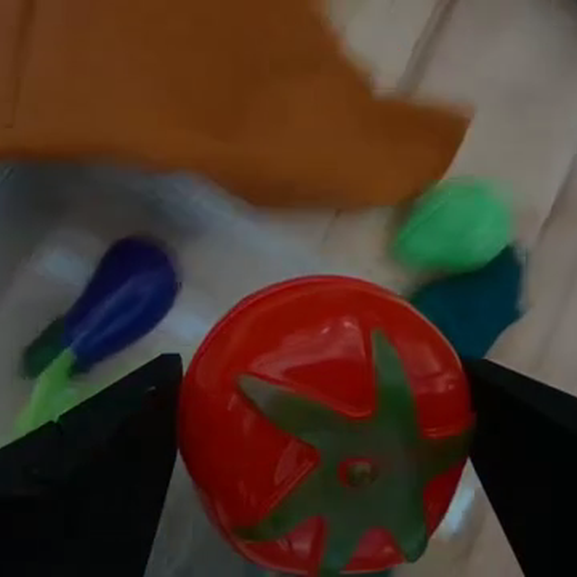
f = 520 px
Would it be a mistake to describe the red toy tomato at (x=327, y=414) as being to the right of the light green fruit at (x=452, y=238) in this photo? -> Yes
If the box drawn around the red toy tomato at (x=327, y=414) is expanded until it covers the light green fruit at (x=452, y=238) too, which vertical edge of the box stays where it was, the right or left one? -> Left
